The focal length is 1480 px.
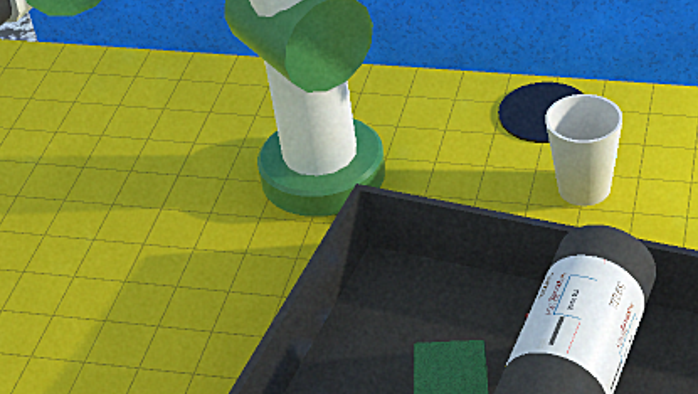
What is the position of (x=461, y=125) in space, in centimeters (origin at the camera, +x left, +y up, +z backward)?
(-12.1, 7.7, -158.8)

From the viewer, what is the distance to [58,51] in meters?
1.773

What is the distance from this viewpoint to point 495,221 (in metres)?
1.367

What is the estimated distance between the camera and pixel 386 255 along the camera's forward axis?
1.446 meters

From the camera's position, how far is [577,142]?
140.4 cm

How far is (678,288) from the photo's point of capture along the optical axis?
4.360 ft

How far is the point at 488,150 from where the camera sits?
1.552m

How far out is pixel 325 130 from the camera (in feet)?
4.798

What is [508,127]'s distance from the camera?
5.155ft

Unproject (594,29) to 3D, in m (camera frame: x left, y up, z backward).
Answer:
(-0.297, 0.203, -1.776)

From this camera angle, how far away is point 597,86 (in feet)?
5.293
